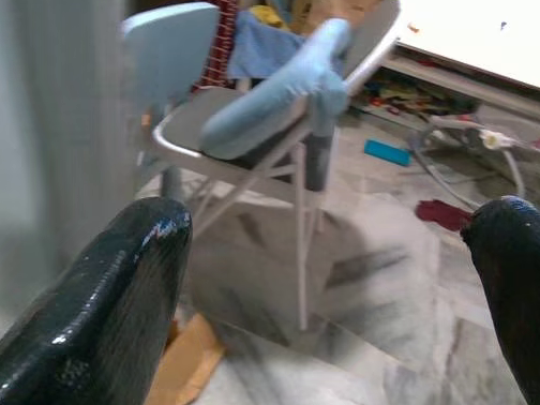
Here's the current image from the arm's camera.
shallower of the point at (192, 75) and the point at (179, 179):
The point at (192, 75).
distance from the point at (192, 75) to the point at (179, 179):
29 cm.
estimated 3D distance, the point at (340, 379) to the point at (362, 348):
11 cm.
